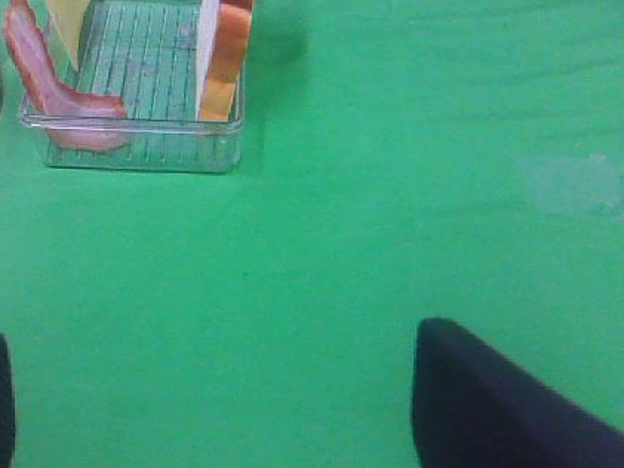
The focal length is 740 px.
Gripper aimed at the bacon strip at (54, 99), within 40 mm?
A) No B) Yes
A
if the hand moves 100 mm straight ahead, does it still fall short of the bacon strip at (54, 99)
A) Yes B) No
A
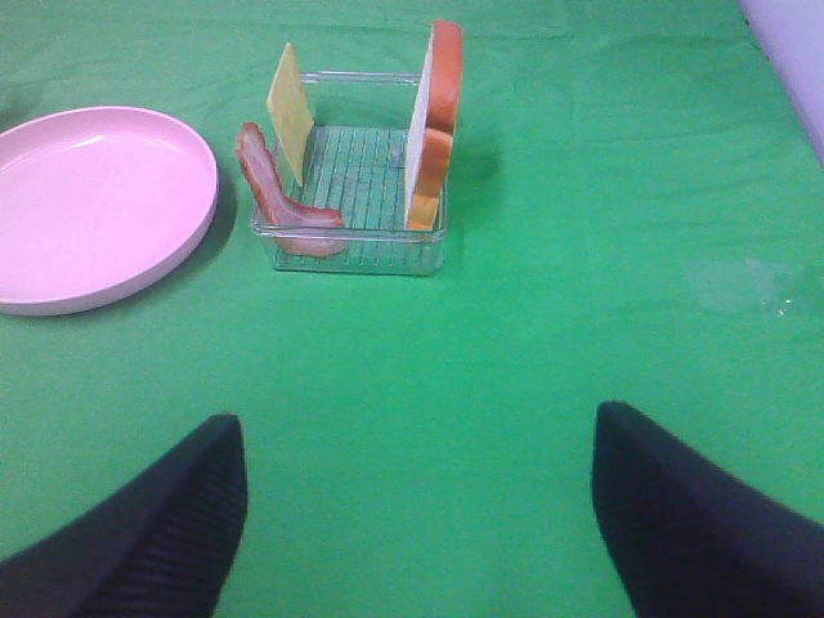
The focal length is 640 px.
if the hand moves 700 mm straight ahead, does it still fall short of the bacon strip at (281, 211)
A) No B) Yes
A
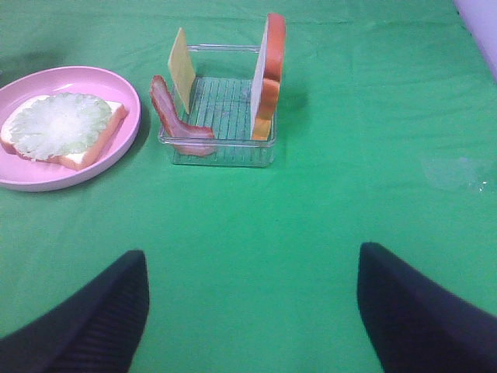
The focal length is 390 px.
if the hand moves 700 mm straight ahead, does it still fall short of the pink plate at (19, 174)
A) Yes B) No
B
